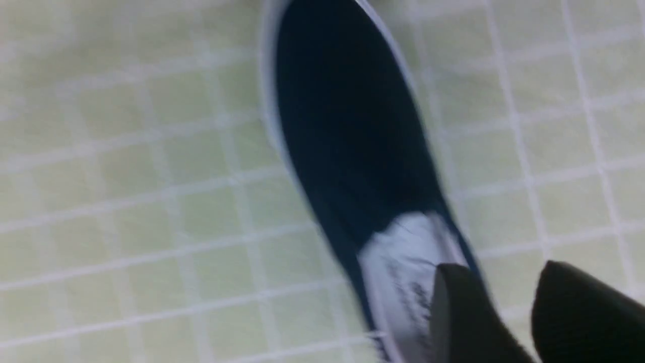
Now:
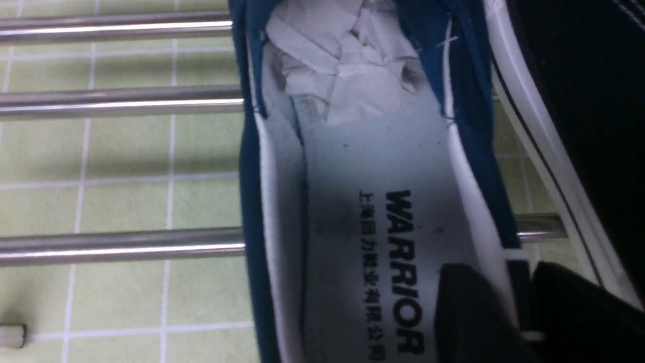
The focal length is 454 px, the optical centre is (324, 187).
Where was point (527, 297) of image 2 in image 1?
on the gripper
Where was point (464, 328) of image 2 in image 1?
on the gripper
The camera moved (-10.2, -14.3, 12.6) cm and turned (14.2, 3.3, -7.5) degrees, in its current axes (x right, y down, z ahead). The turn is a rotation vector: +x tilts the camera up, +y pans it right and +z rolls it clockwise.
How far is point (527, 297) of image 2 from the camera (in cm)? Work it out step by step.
Same point in image 1: it moves with the camera, so can't triangulate
Estimated depth ≈ 10.9 cm
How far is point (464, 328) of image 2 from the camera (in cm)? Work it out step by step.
Same point in image 1: it moves with the camera, so can't triangulate
Estimated depth ≈ 8.8 cm
